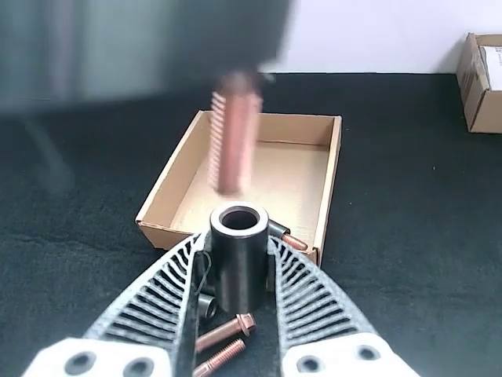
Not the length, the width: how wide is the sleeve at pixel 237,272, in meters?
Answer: roughly 0.019 meters
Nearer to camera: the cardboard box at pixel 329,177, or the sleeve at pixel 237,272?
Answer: the sleeve
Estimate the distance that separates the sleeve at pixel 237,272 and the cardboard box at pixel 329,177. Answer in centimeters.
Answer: roughly 20.0 centimeters
